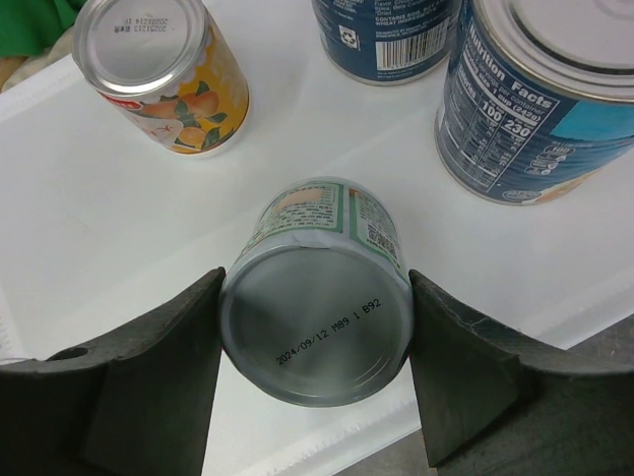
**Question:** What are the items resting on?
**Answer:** They are on a smooth white surface with a raised edge.

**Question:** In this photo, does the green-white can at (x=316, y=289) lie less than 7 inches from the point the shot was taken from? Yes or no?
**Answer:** Yes

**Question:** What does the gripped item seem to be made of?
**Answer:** It seems to be made of metal with a printed label.

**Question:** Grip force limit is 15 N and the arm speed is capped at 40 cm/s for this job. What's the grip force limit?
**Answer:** 15 N

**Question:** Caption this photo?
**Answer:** A gripper with dark fingers holds a can with a date printed on its end, with other cans nearby.

